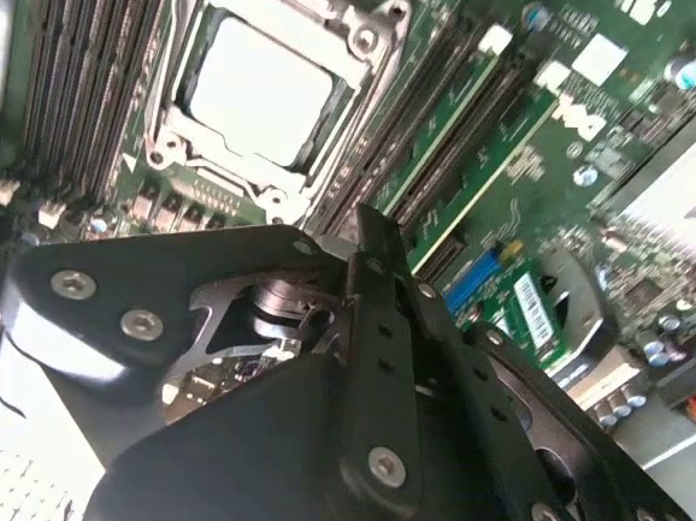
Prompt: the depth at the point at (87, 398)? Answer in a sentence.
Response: Measured from the camera, the point at (87, 398) is 7.0 centimeters away.

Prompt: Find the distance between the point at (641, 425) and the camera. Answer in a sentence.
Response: The point at (641, 425) lies at roughly 24.5 centimeters from the camera.

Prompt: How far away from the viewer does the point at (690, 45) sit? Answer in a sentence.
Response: The distance from the camera to the point at (690, 45) comes out to 15.7 centimeters.

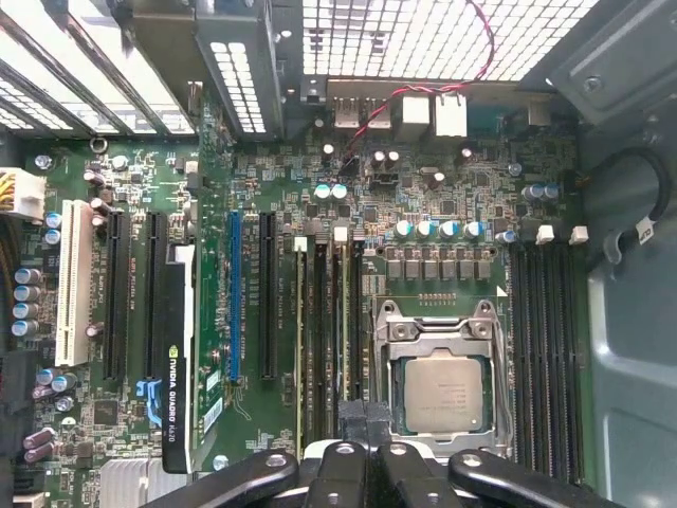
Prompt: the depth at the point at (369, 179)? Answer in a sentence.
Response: Measured from the camera, the point at (369, 179) is 24.0 centimeters away.

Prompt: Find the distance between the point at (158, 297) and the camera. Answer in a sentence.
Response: The point at (158, 297) lies at roughly 22.6 centimeters from the camera.

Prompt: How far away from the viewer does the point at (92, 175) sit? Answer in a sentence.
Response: The distance from the camera to the point at (92, 175) comes out to 22.2 centimeters.

